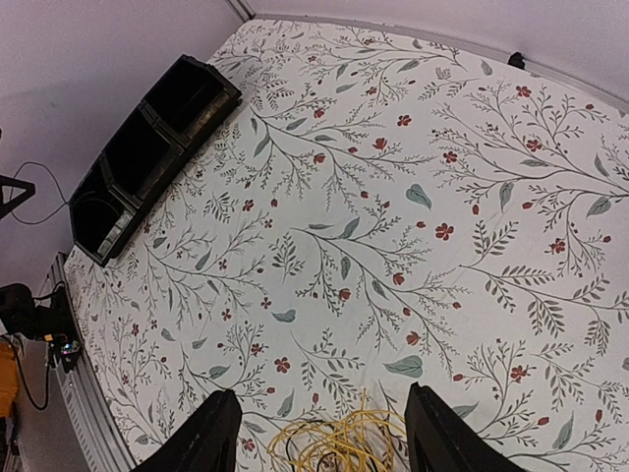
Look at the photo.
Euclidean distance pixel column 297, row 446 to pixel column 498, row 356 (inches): 7.8
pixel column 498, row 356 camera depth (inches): 9.2
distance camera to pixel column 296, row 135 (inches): 16.6
